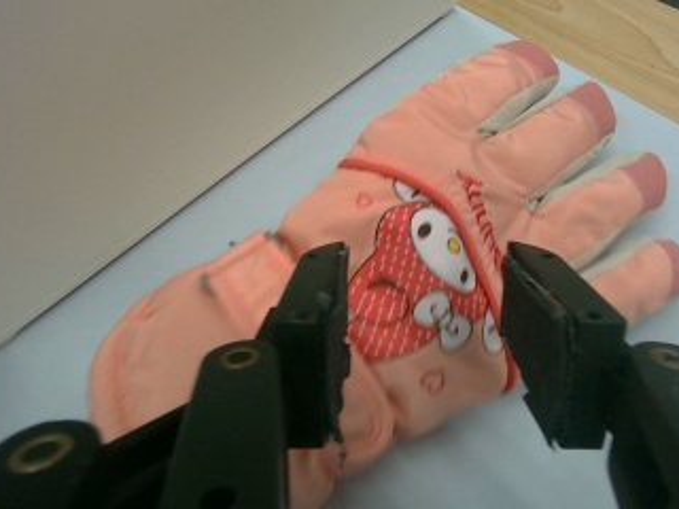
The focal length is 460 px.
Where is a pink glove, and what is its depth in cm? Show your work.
Location: (438, 264)
Opposite edges: (318, 190), (447, 414)
Size in the image = √((447 − 318)² + (414 − 190)²) = 258 px
Real size ≈ 8.2 cm
Depth = focal length × real size ÷ size in the image = 460 × 8.2 ÷ 258 = 14.6 cm
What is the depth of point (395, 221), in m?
0.139
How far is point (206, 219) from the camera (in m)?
0.209
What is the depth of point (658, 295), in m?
0.148
